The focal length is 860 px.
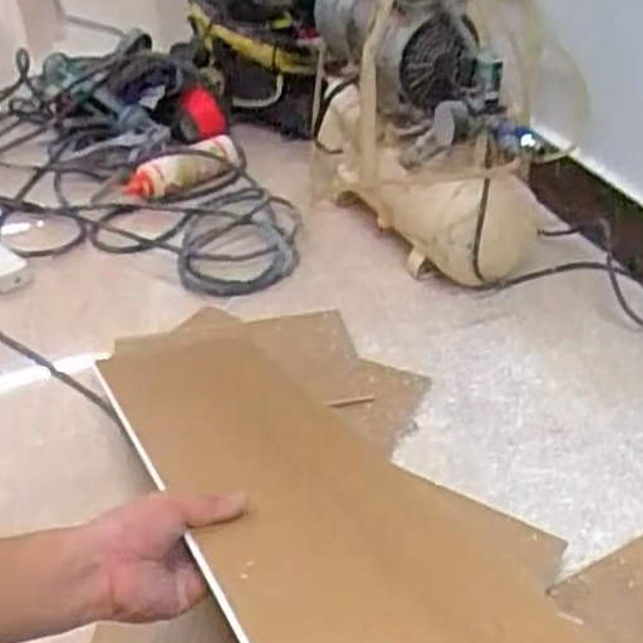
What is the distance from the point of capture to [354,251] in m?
1.350

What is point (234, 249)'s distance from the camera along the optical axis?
1.323 metres

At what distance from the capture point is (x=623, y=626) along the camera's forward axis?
2.529 ft

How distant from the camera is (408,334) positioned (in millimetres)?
1181

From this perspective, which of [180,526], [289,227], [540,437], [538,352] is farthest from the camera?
[289,227]

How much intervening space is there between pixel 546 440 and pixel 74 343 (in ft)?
1.961

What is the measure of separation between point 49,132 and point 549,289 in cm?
97.3

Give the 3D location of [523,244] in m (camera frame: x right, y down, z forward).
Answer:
(0.289, -0.111, 1.221)

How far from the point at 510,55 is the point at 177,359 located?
650 mm

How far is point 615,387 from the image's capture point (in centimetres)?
107.1

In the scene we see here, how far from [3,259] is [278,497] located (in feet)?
2.455

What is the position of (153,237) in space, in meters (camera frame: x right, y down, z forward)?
(-0.253, -0.125, 1.333)

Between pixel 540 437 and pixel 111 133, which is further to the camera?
pixel 111 133

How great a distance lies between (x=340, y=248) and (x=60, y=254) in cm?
42.6

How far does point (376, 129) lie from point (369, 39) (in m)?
0.181

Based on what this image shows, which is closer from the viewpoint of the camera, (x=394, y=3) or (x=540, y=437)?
(x=540, y=437)

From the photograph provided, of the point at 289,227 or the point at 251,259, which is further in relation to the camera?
the point at 289,227

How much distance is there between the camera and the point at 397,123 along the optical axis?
130.7cm

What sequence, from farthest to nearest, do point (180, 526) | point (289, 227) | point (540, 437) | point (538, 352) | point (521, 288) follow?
point (289, 227) > point (521, 288) > point (538, 352) > point (540, 437) > point (180, 526)

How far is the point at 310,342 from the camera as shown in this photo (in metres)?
1.150

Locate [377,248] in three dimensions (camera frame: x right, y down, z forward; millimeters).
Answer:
(87, -113, 1336)

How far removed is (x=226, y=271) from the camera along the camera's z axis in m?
1.299

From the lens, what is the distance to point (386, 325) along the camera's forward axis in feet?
3.952
